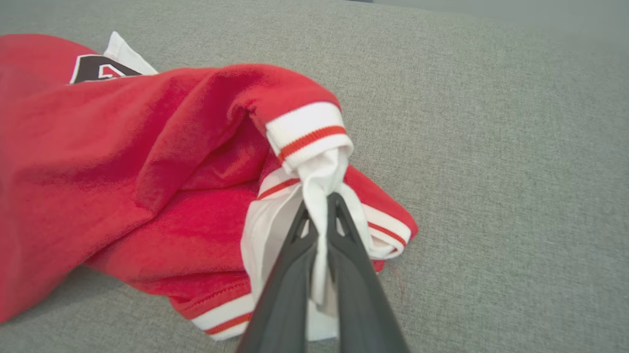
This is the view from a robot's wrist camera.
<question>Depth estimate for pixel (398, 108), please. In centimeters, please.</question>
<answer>roughly 19.9 cm</answer>
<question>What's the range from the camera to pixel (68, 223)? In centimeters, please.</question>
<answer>roughly 11.9 cm</answer>
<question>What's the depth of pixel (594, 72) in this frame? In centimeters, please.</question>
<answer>roughly 22.1 cm</answer>
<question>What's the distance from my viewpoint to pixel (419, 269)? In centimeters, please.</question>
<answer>roughly 14.5 cm</answer>
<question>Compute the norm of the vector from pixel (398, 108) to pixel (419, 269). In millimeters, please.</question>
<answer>roughly 113 mm</answer>
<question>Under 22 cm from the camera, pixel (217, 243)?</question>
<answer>yes</answer>
